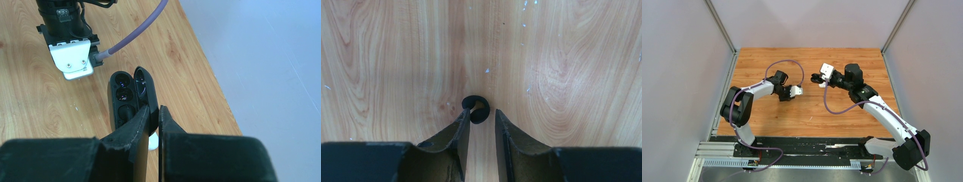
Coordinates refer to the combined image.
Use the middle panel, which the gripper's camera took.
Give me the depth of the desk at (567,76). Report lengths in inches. The camera is 5.4 inches from the desk at (567,76).
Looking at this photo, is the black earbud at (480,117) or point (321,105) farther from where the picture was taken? Point (321,105) is more distant.
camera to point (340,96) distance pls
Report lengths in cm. 17.7 centimeters.
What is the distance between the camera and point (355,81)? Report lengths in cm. 16.8 centimeters from the camera.
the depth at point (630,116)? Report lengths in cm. Estimated at 14.1 centimeters.
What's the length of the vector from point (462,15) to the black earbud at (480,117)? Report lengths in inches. About 3.5 inches, straight-line.
